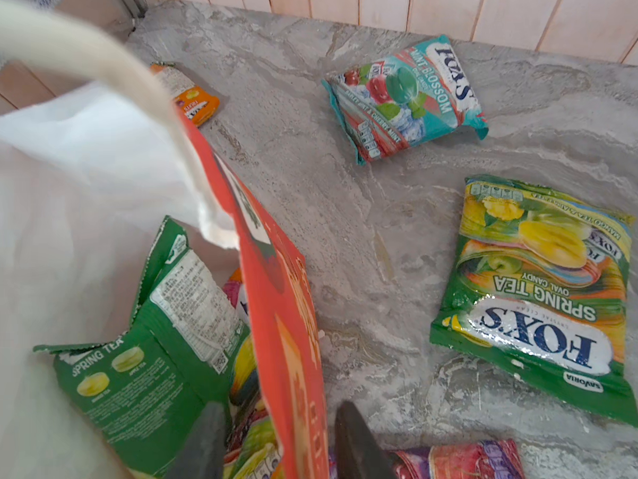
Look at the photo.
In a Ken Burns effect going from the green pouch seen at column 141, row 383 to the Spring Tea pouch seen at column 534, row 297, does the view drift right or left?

Right

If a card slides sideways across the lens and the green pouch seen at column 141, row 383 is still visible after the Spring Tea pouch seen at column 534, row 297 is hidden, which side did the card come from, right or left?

Right

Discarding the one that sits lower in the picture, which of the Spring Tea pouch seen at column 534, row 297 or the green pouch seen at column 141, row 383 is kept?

The Spring Tea pouch

